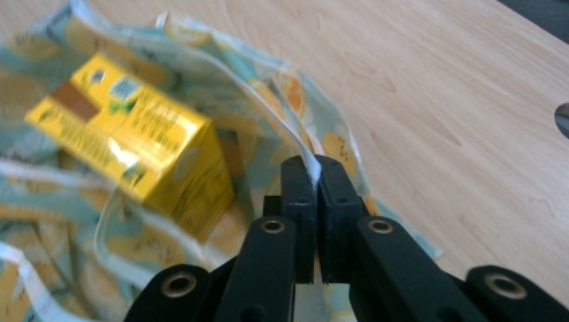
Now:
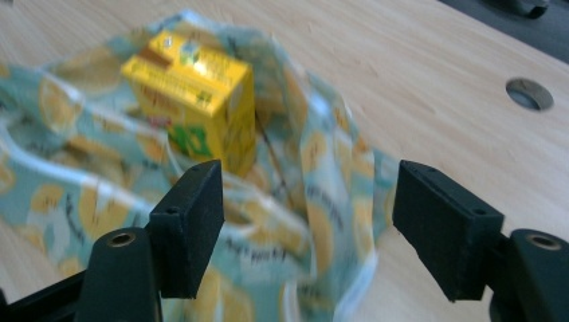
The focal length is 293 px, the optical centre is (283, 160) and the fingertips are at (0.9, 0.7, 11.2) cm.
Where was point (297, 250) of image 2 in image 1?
out of view
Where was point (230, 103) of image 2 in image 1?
[174, 174]
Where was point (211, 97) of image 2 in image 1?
[144, 173]
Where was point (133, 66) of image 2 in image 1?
[43, 113]
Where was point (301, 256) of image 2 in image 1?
out of view
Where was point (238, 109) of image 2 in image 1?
[193, 170]
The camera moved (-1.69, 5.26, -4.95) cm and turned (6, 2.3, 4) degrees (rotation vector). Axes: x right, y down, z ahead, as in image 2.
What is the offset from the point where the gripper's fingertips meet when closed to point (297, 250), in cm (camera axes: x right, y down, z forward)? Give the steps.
In image 1: out of view, so can't triangulate
Estimated depth ≈ 18.3 cm
Right of the camera = (x - centre x) * depth / focal length = (297 - 283) * 18.3 / 293 = 0.9 cm
Down from the camera = (y - centre y) * depth / focal length = (250 - 160) * 18.3 / 293 = 5.6 cm
From the fingertips = (right, down, depth) - fingertips = (0.9, 5.6, 18.3) - (0.9, 0.7, 11.2) = (0.0, 4.9, 7.1) cm
Between the fingers? no
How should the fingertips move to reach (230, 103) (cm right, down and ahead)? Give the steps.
In image 1: (174, 174)
Lens distortion: small
Corrected for the turn = (174, 174) rotated by (-6, -2.3, -4) degrees = (161, 214)
Shift in y = 214 - 103 = 111 px
Pixels from centre = 214 - 160 = 54 px
Depth = (focal length * move down - pixels from centre * move ahead) / shift = (293 * 5.26 - 54 * (-4.95)) / 111 = (1541.18 - (-267.3)) / 111 = 1808.48 / 111 = 16.3 cm
Right of the camera = (x - centre x) * depth / focal length = (230 - 283) * 16.3 / 293 = -2.9 cm
Down from the camera = (y - centre y) * depth / focal length = (103 - 160) * 16.3 / 293 = -3.2 cm
From the fingertips = (right, down, depth) - fingertips = (-2.9, -3.2, 16.3) - (0.9, 0.7, 11.2) = (-3.8, -3.9, 5.1) cm
Between the fingers? no
